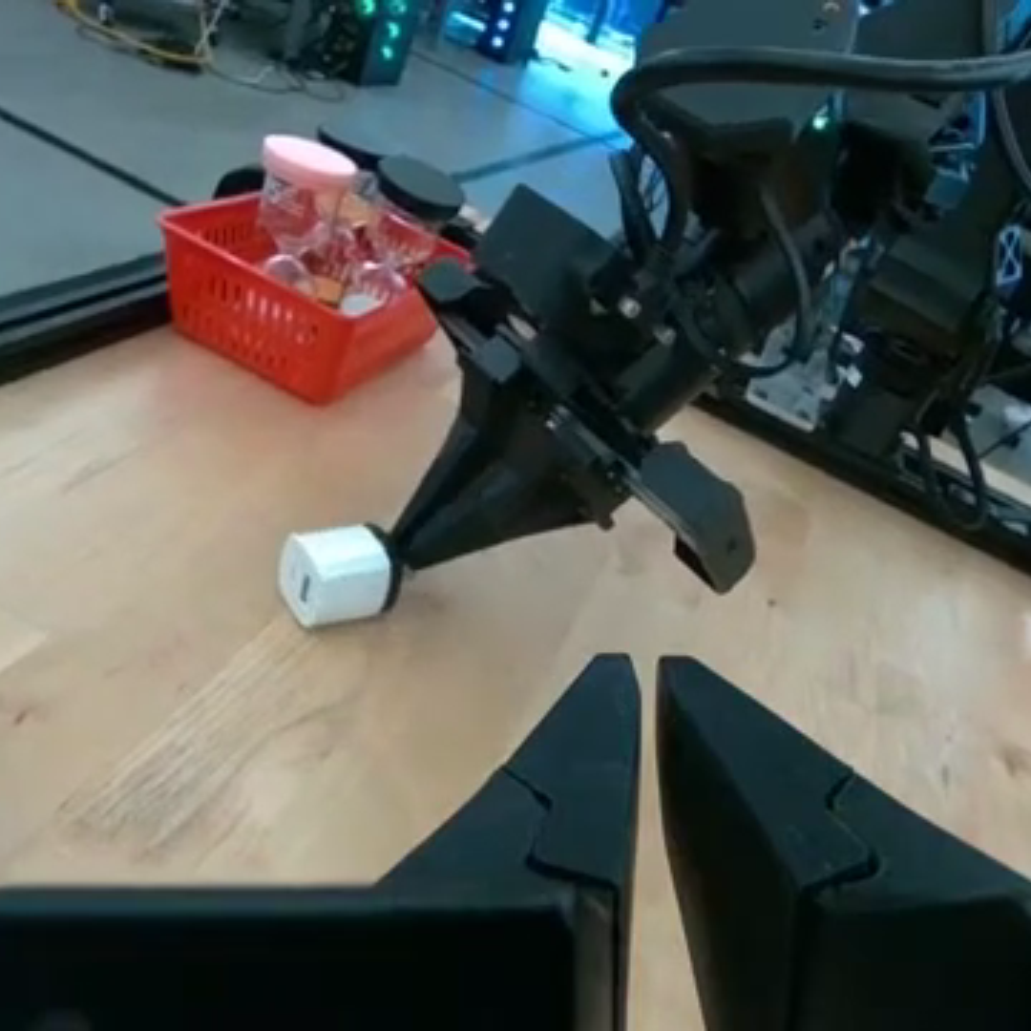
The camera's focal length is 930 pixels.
In the camera's frame, with x right, y down, z forward, what is the (x, y, z) position of the white charger in centimetres?
(-7.6, 1.6, 31.8)

